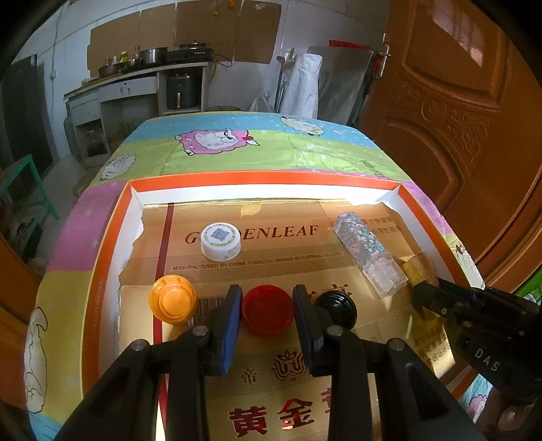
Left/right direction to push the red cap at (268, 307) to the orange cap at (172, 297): left.
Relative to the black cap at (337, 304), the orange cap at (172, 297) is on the left in the image.
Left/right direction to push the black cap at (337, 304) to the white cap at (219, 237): left.
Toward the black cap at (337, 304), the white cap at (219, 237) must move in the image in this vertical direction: down.
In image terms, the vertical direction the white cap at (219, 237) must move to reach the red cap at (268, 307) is down.
